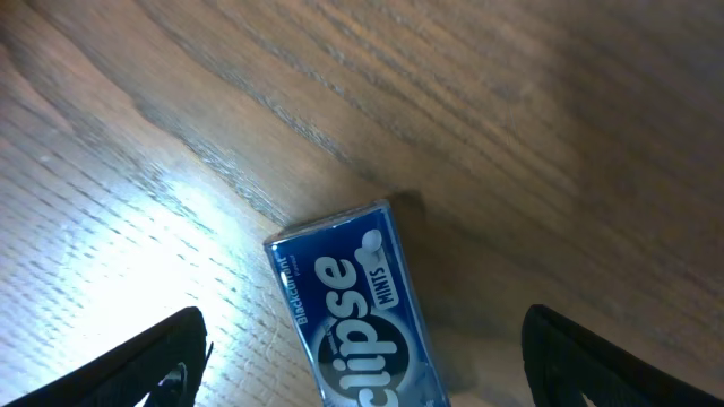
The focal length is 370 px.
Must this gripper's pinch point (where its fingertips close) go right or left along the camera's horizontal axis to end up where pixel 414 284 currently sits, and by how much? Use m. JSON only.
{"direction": "right", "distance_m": 0.020}

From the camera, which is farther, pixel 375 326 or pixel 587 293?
pixel 587 293

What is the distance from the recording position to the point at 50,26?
0.124 m

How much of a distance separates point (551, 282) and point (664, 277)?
0.134 ft

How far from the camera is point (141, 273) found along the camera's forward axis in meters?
0.131

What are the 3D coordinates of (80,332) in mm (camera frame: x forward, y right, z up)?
(133, -102, -48)

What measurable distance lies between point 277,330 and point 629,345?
0.420 ft

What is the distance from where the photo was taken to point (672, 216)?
12.8 centimetres

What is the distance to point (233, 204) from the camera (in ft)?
0.423

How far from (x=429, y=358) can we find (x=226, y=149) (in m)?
0.095

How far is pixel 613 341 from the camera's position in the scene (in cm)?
13.2

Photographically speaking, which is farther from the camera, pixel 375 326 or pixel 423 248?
pixel 423 248

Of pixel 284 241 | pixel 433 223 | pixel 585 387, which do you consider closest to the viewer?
pixel 585 387

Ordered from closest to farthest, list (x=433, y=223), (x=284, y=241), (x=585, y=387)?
(x=585, y=387)
(x=284, y=241)
(x=433, y=223)

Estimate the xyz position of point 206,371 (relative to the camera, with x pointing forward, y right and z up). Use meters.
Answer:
(0.134, -0.056, -0.062)

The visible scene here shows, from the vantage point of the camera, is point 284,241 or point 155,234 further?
point 155,234

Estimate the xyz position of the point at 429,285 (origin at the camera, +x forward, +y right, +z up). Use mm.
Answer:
(131, 25, -30)

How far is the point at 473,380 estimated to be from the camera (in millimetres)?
134

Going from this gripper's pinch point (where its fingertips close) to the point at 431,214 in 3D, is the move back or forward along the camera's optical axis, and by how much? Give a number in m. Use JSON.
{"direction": "forward", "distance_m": 0.034}

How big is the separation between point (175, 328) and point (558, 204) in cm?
12.3

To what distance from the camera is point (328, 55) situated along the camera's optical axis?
12.5 cm

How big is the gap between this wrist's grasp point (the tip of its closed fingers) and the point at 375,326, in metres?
0.013

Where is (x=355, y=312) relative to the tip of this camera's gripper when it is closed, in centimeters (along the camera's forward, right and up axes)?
(1.2, -0.1, 0.3)

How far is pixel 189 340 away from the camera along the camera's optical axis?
8.9 cm

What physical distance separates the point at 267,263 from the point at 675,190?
0.146 m

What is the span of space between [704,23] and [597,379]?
0.132m

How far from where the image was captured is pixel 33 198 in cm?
12.9
